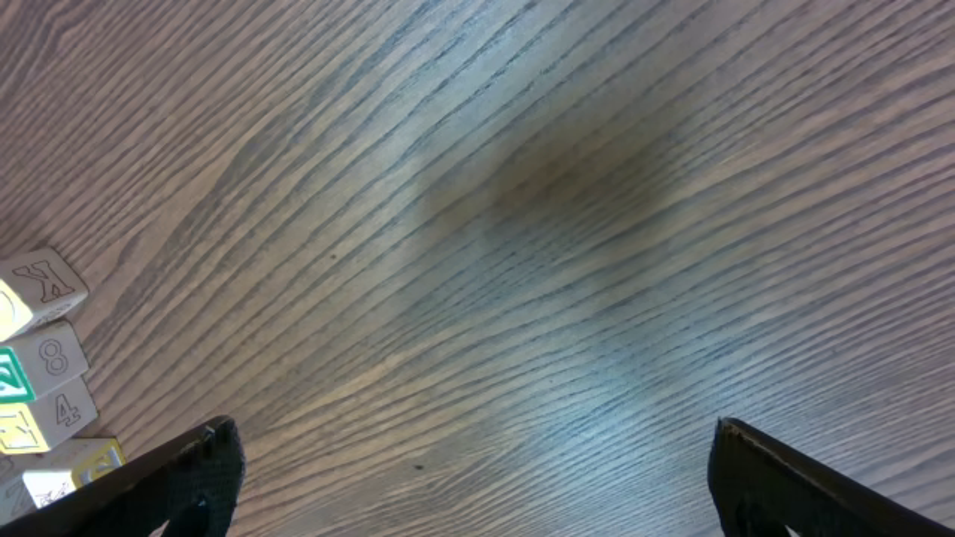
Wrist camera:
Along the viewing direction, how far away is the cream cube @ <41, 285>?
a: 49 cm
b: 23 cm
b
How far do the fingertips need to slide left or right to match up with the pale wooden block @ <41, 422>?
a: right by 22 cm
b: left by 22 cm
b
Should you shift left or right to be lined up with the cream cube @ <41, 285>?
a: left
b: right
a
How far ahead of the fingertips is the pale wooden block @ <41, 422>, measured along the gripper's pointing direction?
a: 12 cm
b: 19 cm
a
